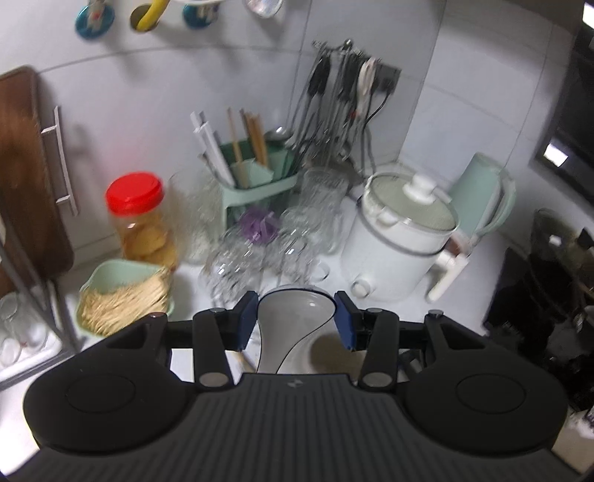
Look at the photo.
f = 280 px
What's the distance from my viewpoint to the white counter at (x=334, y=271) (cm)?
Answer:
52.6 cm.
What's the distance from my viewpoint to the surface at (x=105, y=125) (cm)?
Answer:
31.1 cm.
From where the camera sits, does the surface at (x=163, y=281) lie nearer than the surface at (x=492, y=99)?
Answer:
Yes.
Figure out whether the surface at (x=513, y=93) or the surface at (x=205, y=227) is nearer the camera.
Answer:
The surface at (x=205, y=227).
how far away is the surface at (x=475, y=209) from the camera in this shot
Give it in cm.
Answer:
61.7 cm.
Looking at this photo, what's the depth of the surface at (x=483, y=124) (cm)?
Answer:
73.4 cm.
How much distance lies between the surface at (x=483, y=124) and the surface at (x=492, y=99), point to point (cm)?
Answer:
9.4 cm.
